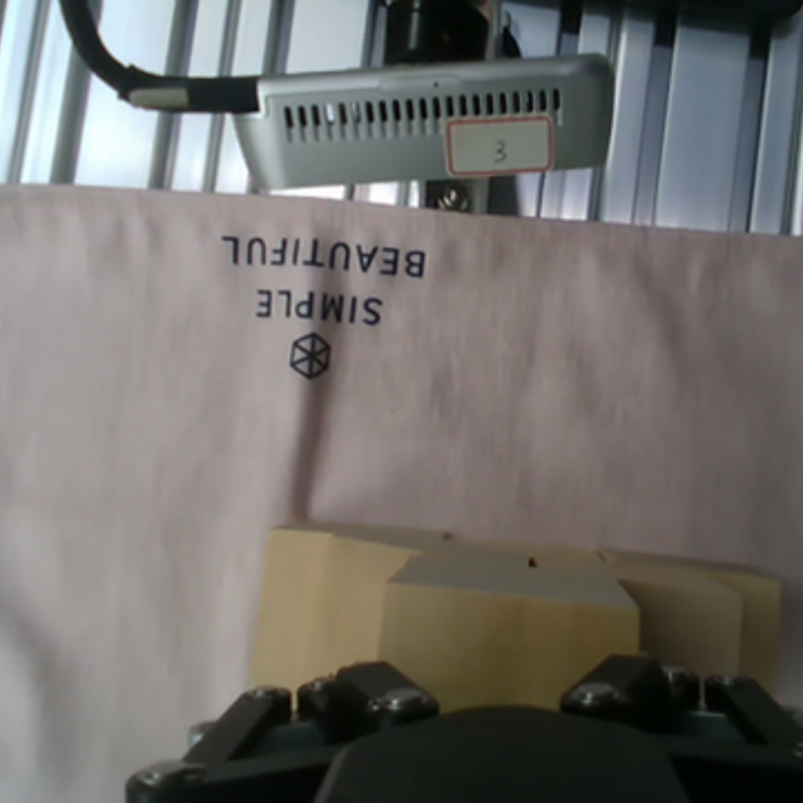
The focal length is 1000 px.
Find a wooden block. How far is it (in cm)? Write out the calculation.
Position in the image: (498, 627)
Edge pixels: (382, 633), (636, 633)
Size in the image = 636 - 382 = 254 px
Actual size ≈ 5.4 cm
Distance from the camera = focal length × actual size / size in the image = 1000 × 5.4 / 254 = 21.3 cm
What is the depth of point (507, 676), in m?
0.21
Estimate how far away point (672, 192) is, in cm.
42.0
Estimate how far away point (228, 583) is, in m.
0.40
